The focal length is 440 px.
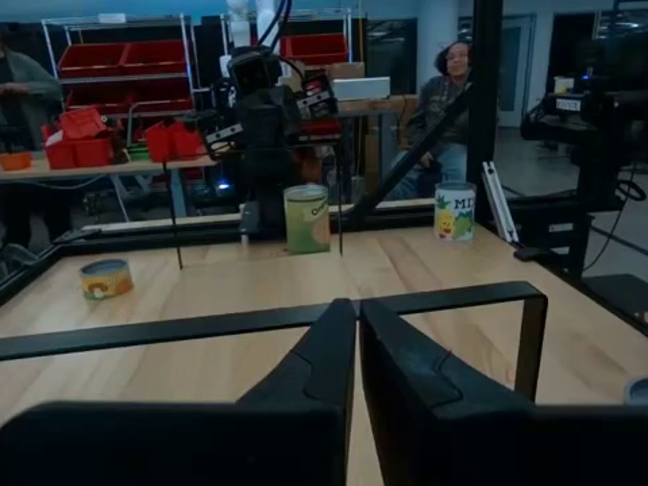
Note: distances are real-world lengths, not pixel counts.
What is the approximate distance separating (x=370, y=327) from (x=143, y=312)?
19.75 inches

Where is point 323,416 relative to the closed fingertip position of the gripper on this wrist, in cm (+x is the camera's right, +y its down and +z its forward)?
(-1.0, -0.6, -7.4)

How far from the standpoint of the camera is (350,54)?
4.41 meters

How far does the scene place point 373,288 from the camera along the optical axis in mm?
562

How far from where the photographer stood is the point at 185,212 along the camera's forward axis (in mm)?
2682

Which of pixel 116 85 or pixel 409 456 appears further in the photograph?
pixel 116 85

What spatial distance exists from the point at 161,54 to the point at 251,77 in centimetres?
461.6

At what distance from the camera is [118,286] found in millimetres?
585

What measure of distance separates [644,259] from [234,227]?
293.2 centimetres

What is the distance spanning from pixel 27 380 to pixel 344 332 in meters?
0.45

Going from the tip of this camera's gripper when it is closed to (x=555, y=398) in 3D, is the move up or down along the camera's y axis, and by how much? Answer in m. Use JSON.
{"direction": "down", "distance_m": 0.107}

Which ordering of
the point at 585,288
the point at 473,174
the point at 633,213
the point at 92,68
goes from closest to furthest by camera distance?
1. the point at 585,288
2. the point at 473,174
3. the point at 633,213
4. the point at 92,68

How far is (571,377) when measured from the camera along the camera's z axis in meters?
0.38

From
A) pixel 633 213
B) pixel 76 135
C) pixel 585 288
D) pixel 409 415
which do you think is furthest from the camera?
pixel 633 213

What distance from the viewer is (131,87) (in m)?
4.55

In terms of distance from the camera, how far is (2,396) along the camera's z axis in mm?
391

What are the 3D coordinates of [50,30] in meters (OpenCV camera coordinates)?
(-2.718, -2.116, 4.325)

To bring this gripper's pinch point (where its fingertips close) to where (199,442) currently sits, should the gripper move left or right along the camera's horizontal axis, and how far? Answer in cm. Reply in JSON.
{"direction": "left", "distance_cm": 2.0}

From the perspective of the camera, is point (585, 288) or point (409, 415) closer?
point (409, 415)

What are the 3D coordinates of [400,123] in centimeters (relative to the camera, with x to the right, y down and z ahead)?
(44.3, -69.3, 254.1)

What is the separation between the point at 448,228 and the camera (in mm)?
712

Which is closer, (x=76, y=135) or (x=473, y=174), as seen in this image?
(x=473, y=174)

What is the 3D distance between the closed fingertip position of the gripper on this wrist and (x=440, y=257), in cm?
56.4

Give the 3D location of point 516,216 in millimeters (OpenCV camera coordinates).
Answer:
(353, -48, 799)

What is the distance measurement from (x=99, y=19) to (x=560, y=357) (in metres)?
5.22

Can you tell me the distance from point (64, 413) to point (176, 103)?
198.73 inches

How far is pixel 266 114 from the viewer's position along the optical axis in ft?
1.79
